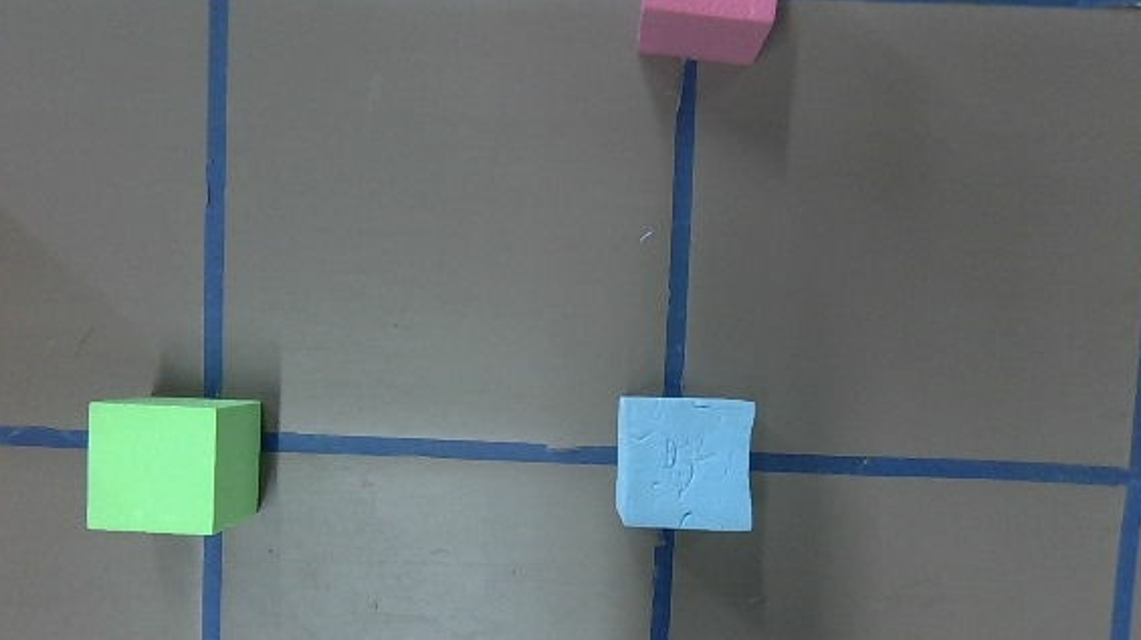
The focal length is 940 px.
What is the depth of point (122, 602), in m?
0.506
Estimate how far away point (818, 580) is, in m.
0.493
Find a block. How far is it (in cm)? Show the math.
Position in the image: (172, 459)
Opposite edges: (89, 466), (257, 466)
Size in the image = 257 - 89 = 168 px
True size ≈ 7.8 cm
Distance from the camera = focal length * true size / size in the image = 940 * 7.8 / 168 = 43.6 cm
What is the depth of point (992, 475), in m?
0.486
